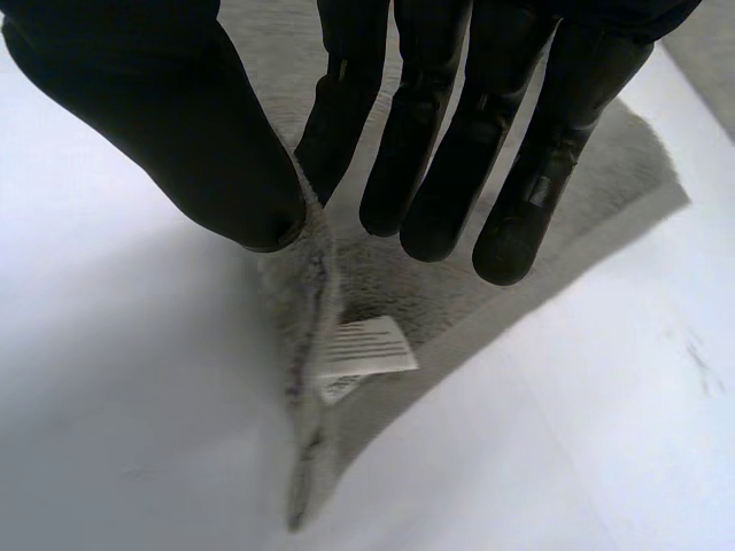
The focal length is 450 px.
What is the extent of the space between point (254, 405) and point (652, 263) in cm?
30.4

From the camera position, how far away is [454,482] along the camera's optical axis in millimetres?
180

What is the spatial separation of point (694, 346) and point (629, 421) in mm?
105

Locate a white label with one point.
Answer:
[364,348]

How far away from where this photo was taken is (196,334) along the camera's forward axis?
0.157m

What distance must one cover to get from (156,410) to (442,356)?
0.117 metres

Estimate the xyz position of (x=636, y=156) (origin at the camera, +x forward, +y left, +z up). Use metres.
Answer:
(0.392, -0.239, 0.101)

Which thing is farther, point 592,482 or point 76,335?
point 592,482

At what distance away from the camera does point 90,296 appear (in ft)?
0.485

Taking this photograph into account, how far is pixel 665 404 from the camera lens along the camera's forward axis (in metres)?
0.262

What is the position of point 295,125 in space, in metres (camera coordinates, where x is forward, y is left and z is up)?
(0.216, 0.032, 0.070)

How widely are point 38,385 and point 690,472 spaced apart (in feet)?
1.015

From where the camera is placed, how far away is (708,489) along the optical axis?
248 millimetres

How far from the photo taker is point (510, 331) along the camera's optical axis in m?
0.228

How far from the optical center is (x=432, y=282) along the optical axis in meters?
0.216

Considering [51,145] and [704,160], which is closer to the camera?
[51,145]

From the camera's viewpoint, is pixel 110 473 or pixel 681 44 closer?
pixel 110 473

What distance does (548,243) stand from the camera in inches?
10.82
